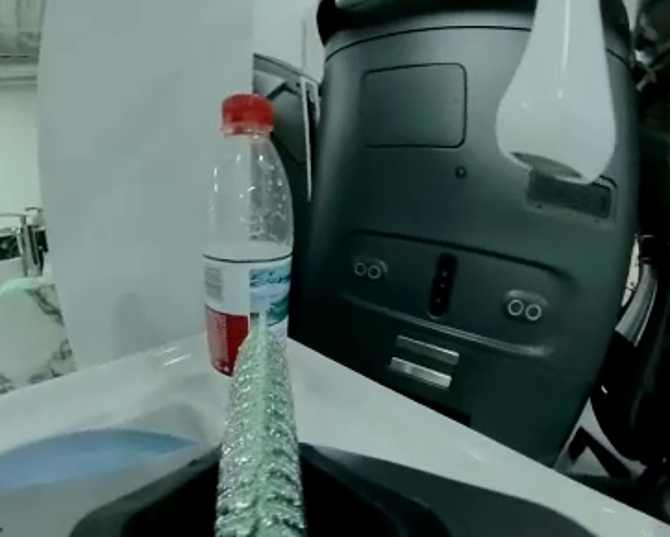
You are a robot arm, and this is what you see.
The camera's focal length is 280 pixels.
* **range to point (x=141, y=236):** 10 in
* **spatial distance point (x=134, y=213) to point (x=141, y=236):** 1 in
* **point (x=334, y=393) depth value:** 9 in
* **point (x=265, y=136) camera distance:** 7 in
